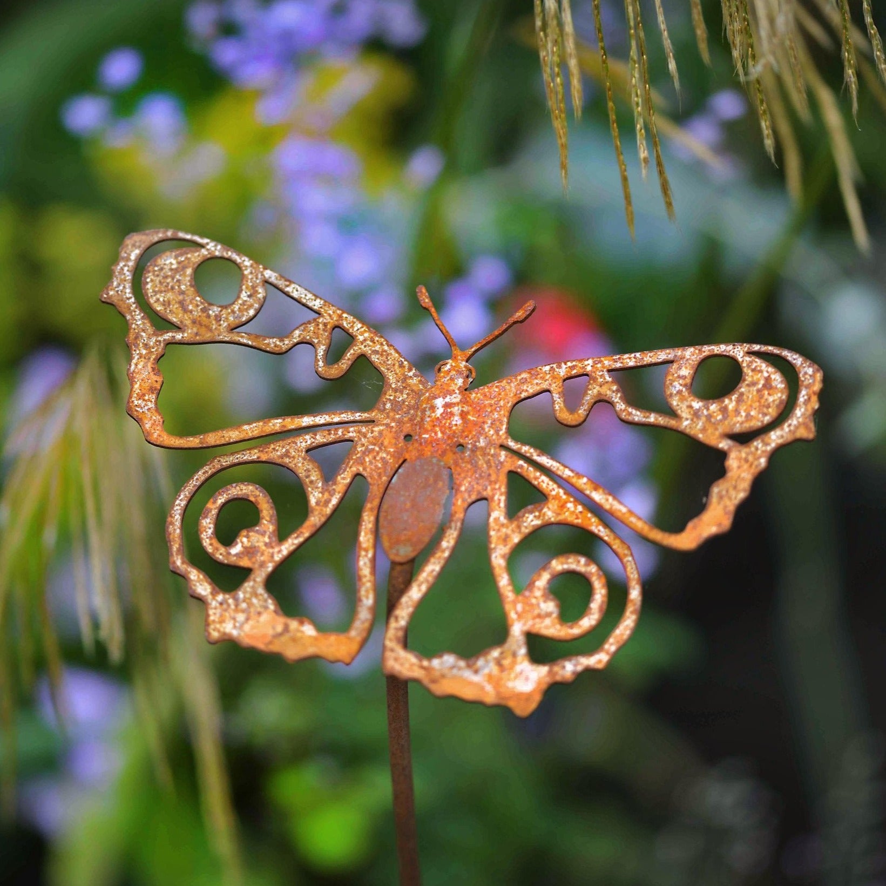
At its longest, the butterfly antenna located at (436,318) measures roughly 2 centimetres.
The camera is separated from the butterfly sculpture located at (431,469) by 29 centimetres.
